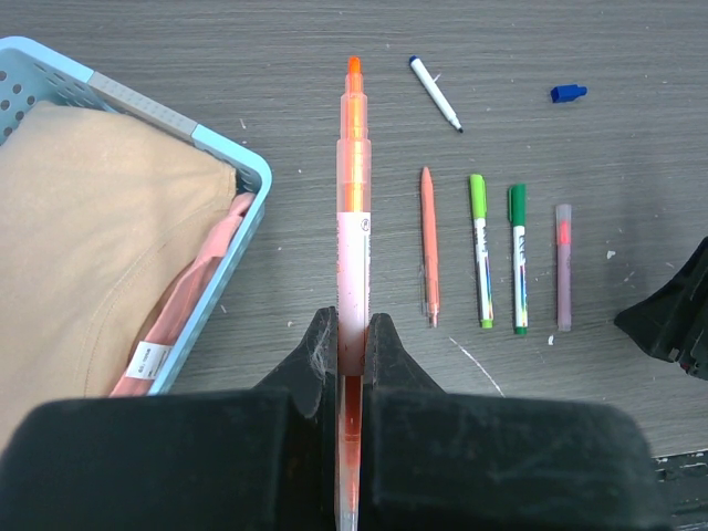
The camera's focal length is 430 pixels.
How far does pixel (93, 206) lie from the point of view of this shot? Measure in millimetres. Roughly is fine. Don't use digits.
Answer: two hundred ninety-seven millimetres
Find which of pixel (535, 33) and pixel (159, 120) lies farther from the camera.
Answer: pixel (535, 33)
How far into the scene is pixel (191, 246), counting from the camera? Measure in millimetres. Roughly is fine. Don't use digits.
Answer: two hundred ninety-seven millimetres
Quick one: depth of pixel (617, 236)? Measure in millimetres. Roughly is fine. Don't use digits.
Answer: four hundred twenty-one millimetres
If you stretched a string from pixel (617, 236) straight to pixel (535, 33), how long would it be? Measure in millimetres. Roughly is fine. Don't use digits.
Answer: two hundred twenty-four millimetres
distance from camera to pixel (548, 179)? Measure in millimetres. Roughly is fine. Don't use digits.
Answer: four hundred twenty-one millimetres
